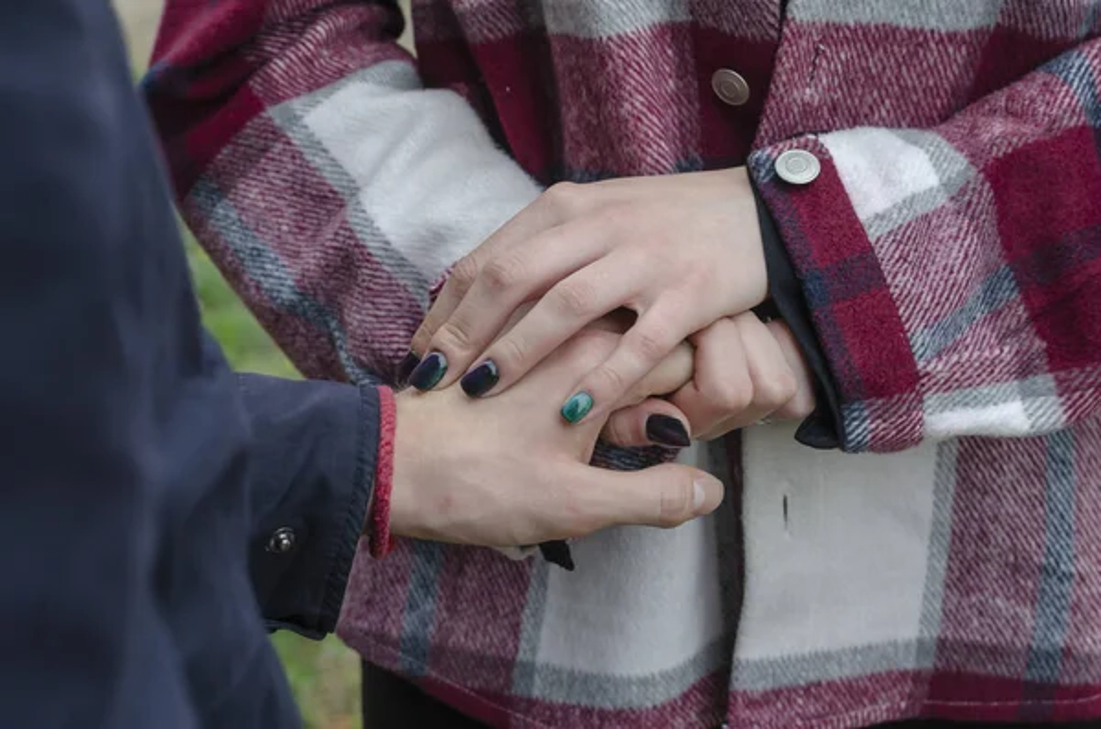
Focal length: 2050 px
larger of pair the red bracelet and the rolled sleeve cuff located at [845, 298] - The rolled sleeve cuff
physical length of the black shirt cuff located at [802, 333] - 0.112 m
